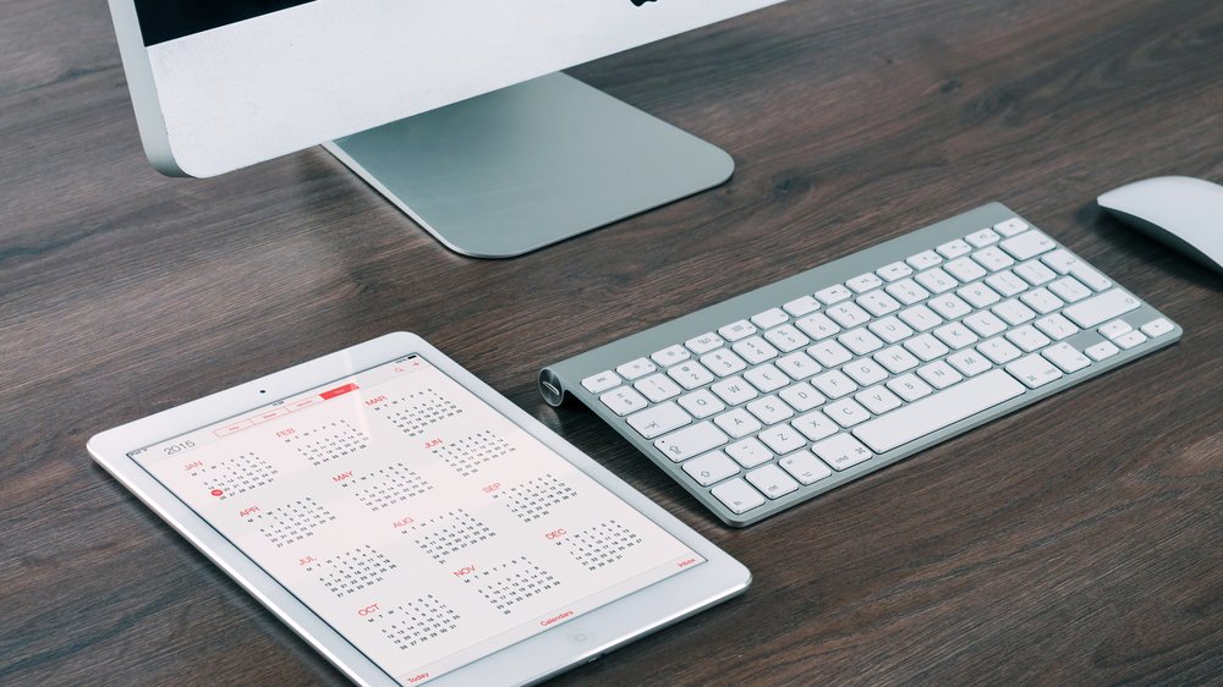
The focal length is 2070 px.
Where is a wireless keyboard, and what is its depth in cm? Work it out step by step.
Pixel: (862, 360)
Endpoints: (554, 404), (1141, 301)
Apparent span = √((1141 − 554)² + (404 − 301)²) = 596 px
Physical span ≈ 28.3 cm
Distance = focal length × physical span / apparent span = 2070 × 28.3 / 596 = 98.3 cm
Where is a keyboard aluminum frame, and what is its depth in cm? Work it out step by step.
Pixel: (804, 286)
Endpoints: (544, 399), (1166, 315)
Apparent span = √((1166 − 544)² + (399 − 315)²) = 628 px
Physical span ≈ 30.3 cm
Distance = focal length × physical span / apparent span = 2070 × 30.3 / 628 = 99.9 cm
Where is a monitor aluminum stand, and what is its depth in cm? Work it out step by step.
Pixel: (530, 164)
Endpoints: (332, 153), (731, 160)
Apparent span = √((731 − 332)² + (160 − 153)²) = 399 px
Physical span ≈ 22.3 cm
Distance = focal length × physical span / apparent span = 2070 × 22.3 / 399 = 115.7 cm
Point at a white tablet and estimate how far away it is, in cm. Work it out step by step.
Pixel: (417, 520)
Endpoints: (94, 437), (745, 588)
Apparent span = √((745 − 94)² + (588 − 437)²) = 668 px
Physical span ≈ 28.7 cm
Distance = focal length × physical span / apparent span = 2070 × 28.7 / 668 = 88.9 cm
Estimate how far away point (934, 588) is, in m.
0.870
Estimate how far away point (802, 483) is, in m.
0.915
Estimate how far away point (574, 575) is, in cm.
86.1
